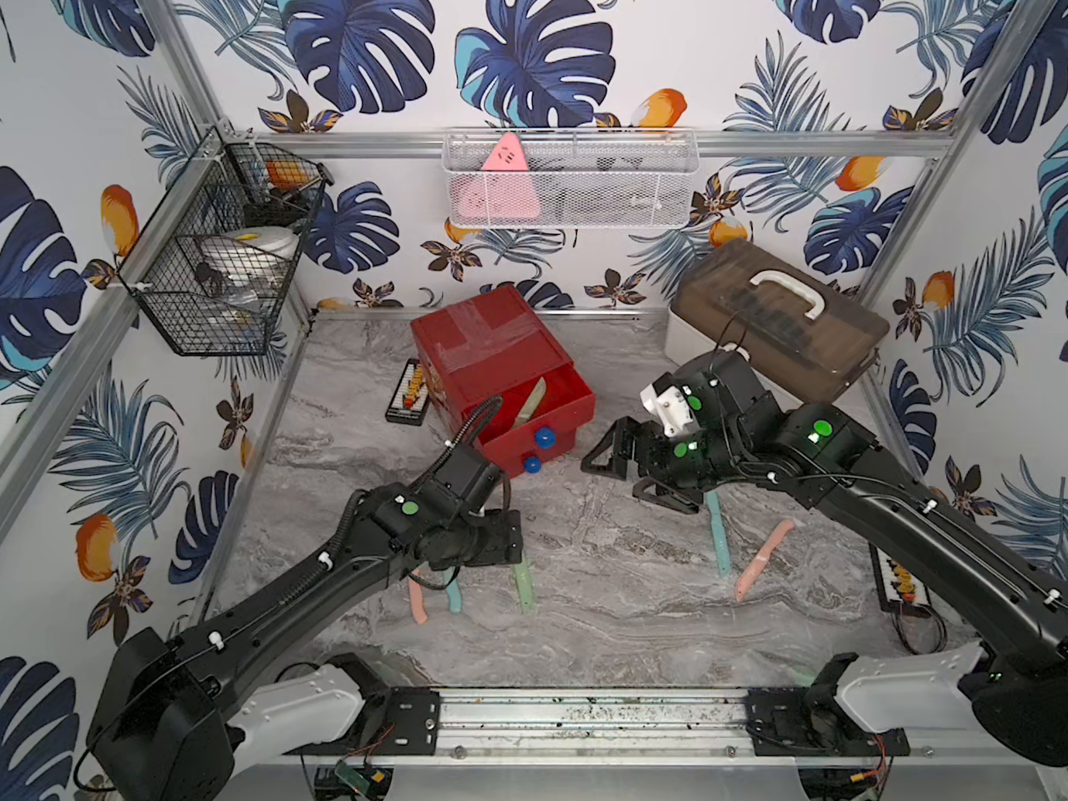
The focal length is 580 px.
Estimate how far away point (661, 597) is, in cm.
87.0
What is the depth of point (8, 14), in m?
0.584
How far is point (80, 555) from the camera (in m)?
0.677
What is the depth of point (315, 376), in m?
1.139
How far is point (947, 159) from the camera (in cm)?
95.3
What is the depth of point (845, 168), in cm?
101.2
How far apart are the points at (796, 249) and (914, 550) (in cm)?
79.2
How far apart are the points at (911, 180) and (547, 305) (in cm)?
72.2
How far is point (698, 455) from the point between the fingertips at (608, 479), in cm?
14.5
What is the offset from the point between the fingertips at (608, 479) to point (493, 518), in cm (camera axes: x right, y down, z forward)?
-14.1, 5.4, 2.5
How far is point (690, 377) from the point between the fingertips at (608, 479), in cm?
20.8
